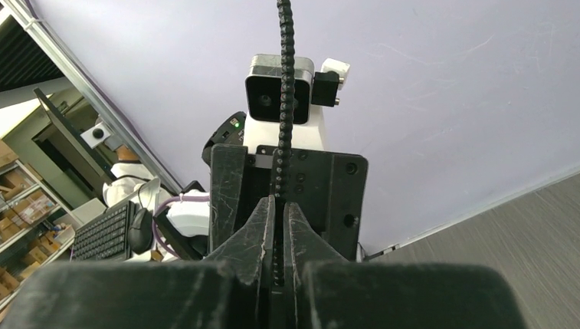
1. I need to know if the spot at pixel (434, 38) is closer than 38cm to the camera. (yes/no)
no
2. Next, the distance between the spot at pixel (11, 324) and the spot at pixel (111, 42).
about 79.1cm
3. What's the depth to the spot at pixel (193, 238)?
about 52.3cm
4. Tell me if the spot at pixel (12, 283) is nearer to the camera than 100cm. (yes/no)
no
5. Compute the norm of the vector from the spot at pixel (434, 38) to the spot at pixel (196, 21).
about 46.0cm
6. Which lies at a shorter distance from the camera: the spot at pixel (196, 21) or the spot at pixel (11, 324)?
the spot at pixel (11, 324)
